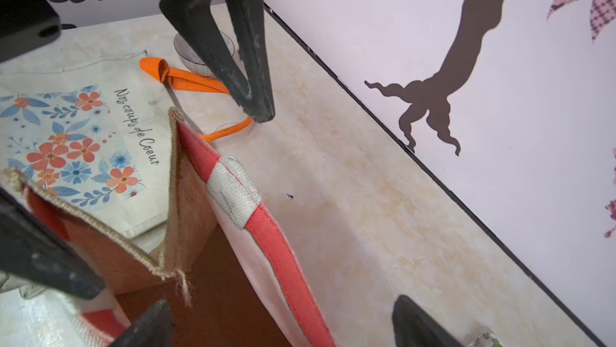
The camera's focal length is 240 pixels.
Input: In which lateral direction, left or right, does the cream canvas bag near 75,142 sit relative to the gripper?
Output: left
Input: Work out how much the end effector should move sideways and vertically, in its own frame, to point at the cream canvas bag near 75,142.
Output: 32.4 cm to the left / 4.0 cm down
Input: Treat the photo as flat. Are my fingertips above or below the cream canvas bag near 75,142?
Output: below
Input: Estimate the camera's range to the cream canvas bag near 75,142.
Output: about 37.7 cm
